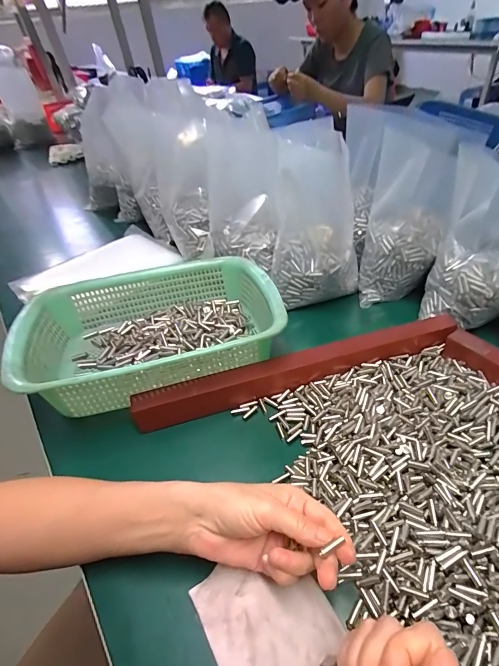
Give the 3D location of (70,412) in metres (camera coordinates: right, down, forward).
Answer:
(-0.184, 0.086, 0.397)

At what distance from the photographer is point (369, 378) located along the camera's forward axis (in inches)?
16.38

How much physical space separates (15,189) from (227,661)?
5.249ft

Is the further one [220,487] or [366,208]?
[366,208]

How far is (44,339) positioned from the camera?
467 mm

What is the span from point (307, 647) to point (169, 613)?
10.7 cm

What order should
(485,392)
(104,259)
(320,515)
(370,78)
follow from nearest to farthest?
(320,515) < (485,392) < (104,259) < (370,78)

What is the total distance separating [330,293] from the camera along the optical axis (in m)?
0.543

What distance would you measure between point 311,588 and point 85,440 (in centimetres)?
27.3

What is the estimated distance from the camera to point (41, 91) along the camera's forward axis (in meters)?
1.683

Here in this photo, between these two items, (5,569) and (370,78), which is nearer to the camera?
(5,569)

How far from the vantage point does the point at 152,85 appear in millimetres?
893

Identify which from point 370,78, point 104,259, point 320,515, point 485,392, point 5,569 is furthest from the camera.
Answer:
point 370,78

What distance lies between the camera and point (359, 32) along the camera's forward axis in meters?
1.266

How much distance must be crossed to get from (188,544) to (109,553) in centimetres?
6.9

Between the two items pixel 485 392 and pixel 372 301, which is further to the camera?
pixel 372 301

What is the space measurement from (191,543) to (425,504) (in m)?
0.194

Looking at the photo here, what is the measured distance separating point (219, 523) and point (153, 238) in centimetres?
63.2

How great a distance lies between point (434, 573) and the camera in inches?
9.12

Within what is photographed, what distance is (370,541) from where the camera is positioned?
263 mm

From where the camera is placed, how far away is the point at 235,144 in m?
0.611

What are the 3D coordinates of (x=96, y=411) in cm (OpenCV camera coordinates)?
(-16.1, 8.8, 40.5)

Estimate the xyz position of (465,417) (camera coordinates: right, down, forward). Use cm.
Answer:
(22.9, 9.0, 34.7)
